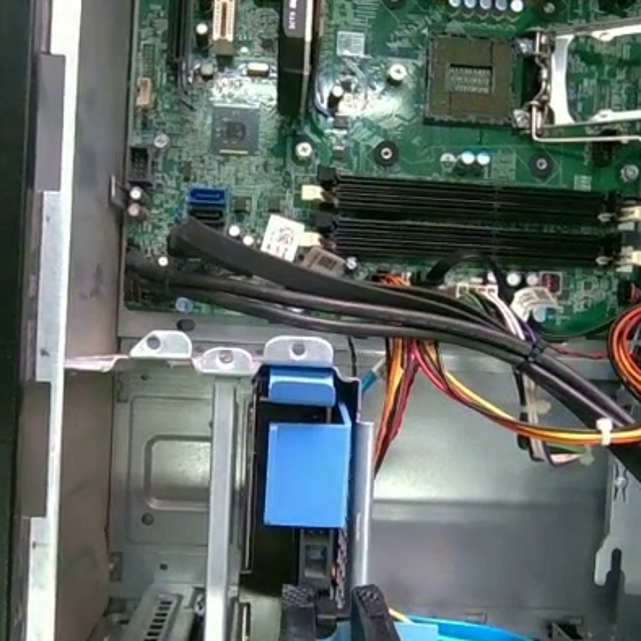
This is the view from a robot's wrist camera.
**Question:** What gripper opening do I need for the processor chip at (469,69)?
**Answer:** 4cm.

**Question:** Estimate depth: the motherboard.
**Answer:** 30cm.

